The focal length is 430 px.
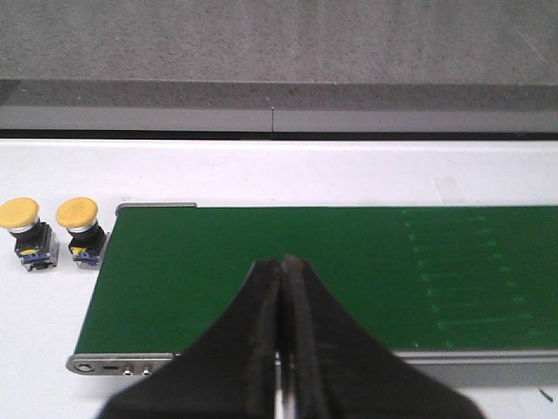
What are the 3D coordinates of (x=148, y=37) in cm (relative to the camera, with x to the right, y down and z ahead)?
(-18.9, -22.1, 62.2)

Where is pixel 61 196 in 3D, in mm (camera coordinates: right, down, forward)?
(-268, 8, 529)

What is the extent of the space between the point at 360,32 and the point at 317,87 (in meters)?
0.160

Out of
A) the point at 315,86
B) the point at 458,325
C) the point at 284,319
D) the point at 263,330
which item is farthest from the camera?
the point at 315,86

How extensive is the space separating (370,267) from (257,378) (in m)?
0.332

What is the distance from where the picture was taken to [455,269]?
0.382m

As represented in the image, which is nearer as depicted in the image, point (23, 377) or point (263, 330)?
point (263, 330)

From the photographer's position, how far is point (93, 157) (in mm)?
579

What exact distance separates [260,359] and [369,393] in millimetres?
19

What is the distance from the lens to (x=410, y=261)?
388 millimetres

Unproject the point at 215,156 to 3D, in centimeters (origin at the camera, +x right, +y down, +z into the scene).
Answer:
(-8.8, -4.6, 58.7)

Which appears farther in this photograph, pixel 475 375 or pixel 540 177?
pixel 540 177

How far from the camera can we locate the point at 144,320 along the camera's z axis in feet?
1.126

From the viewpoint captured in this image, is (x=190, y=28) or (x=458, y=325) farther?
(x=190, y=28)

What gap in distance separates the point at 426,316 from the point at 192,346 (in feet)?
1.037

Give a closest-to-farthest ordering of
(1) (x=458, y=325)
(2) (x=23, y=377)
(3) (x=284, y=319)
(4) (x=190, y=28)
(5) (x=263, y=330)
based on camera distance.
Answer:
(5) (x=263, y=330), (3) (x=284, y=319), (1) (x=458, y=325), (2) (x=23, y=377), (4) (x=190, y=28)

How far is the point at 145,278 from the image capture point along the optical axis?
372 millimetres

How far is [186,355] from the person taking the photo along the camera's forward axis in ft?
0.231

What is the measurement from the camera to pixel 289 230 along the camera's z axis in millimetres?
410

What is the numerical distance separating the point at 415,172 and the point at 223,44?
32.1 centimetres

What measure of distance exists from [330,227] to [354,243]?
1.09 inches

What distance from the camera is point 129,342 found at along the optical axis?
1.085 ft

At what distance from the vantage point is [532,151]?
60.8 centimetres
